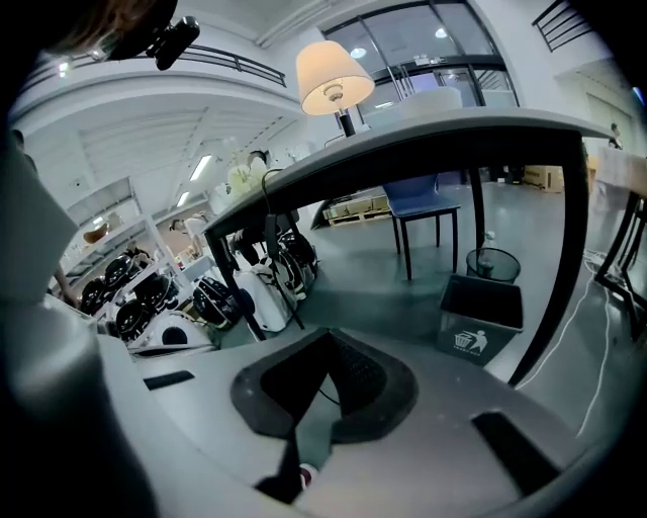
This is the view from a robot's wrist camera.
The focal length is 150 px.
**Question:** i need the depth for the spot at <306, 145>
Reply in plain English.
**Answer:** 290 centimeters, roughly.

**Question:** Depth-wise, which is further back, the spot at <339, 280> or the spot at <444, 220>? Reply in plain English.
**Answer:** I think the spot at <444, 220>.

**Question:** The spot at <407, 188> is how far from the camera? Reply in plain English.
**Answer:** 97 centimeters or so.

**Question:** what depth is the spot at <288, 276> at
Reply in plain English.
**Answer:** I'd estimate 101 centimeters.

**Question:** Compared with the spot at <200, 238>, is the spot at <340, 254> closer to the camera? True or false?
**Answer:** true

